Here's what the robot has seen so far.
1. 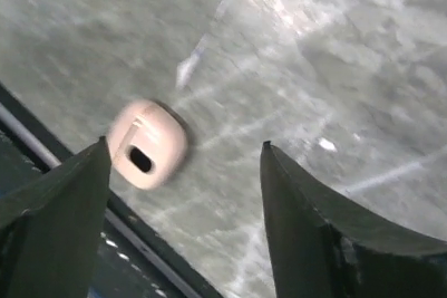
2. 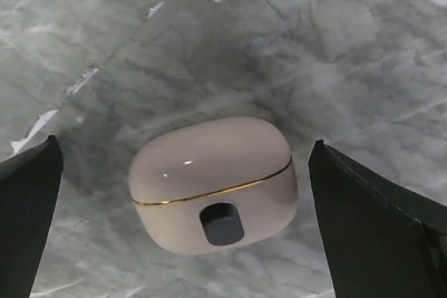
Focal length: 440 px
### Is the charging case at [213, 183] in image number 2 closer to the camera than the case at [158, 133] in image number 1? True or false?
True.

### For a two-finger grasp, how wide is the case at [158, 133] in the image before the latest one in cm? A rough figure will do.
5

